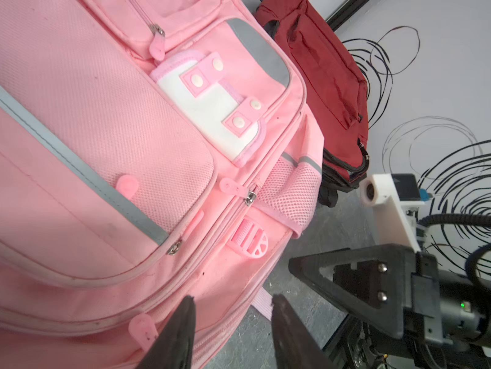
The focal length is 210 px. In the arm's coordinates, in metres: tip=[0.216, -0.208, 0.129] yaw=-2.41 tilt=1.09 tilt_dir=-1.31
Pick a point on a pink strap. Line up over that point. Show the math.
Pink strap: pixel (262, 301)
Where the gripper would land: (165, 299)
Offset right in the image ≈ 0.148 m
Offset up in the image ≈ -0.007 m
Image right, in the arm's axes = (cos(yaw), sin(yaw)) = (cos(-2.41), sin(-2.41)) = (-0.744, -0.668)
Image up, in the arm's axes = (-sin(yaw), cos(yaw)) = (0.668, -0.744)
Move = offset right × image right + offset up × image up = 0.148 × (-0.744, -0.668) + (-0.007) × (0.668, -0.744) = (-0.115, -0.094) m
Goal = tip + move = (0.216, -0.208) + (-0.115, -0.094) = (0.101, -0.302) m
Length of the move = √((-0.115)² + (-0.094)²) = 0.149 m
Lined up already (within 0.02 m)? 0.149 ≥ 0.02, so no
